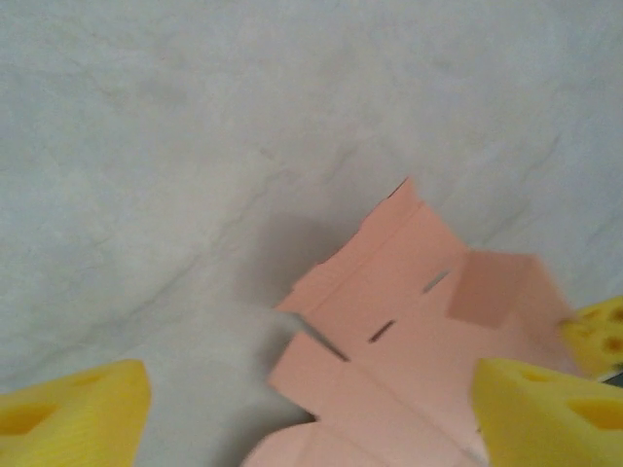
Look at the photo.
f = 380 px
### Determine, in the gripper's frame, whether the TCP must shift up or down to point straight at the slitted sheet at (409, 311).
down

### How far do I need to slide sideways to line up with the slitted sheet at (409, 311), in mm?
right by 63 mm

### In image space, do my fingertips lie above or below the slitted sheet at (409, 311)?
below

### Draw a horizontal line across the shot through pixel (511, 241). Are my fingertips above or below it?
below

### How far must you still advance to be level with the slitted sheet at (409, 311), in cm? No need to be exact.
about 12 cm

